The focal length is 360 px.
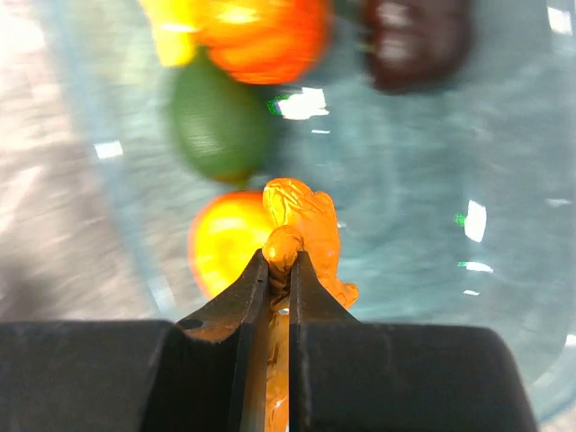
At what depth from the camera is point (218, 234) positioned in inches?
8.95

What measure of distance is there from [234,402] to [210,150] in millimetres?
167

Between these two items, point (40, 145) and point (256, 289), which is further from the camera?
point (40, 145)

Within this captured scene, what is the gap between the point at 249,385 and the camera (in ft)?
0.209

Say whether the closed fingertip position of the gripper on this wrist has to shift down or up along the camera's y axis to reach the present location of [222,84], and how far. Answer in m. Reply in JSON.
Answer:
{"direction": "up", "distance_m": 0.092}

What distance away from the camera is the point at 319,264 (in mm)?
157

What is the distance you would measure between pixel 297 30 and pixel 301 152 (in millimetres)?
101

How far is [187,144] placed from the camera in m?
0.208

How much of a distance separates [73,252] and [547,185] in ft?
1.305

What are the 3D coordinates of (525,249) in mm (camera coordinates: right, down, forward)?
(154, 24, 234)

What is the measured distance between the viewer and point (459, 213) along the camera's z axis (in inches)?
9.41

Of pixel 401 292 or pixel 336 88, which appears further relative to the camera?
pixel 401 292

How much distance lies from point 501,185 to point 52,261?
15.83 inches

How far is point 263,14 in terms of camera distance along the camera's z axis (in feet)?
0.519

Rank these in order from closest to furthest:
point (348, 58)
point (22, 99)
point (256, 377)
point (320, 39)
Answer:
1. point (256, 377)
2. point (320, 39)
3. point (348, 58)
4. point (22, 99)

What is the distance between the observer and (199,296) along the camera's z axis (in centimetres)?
31.5

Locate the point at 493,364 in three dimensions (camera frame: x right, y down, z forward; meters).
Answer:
(0.018, 0.013, 0.031)

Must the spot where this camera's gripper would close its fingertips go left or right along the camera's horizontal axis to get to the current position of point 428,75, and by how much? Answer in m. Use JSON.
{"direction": "right", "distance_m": 0.073}

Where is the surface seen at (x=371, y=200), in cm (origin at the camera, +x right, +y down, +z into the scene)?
(5.4, -1.0, 25.2)

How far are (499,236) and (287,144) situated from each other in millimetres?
158

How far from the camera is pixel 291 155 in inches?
10.17

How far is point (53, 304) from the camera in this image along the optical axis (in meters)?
0.368

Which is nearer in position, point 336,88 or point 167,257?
point 336,88

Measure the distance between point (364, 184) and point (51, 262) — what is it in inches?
12.51

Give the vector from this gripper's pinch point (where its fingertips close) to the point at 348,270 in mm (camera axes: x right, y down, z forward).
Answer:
(47, 25, 122)

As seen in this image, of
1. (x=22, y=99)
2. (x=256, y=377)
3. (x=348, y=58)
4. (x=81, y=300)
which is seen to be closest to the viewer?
(x=256, y=377)

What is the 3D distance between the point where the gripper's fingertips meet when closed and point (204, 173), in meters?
0.096
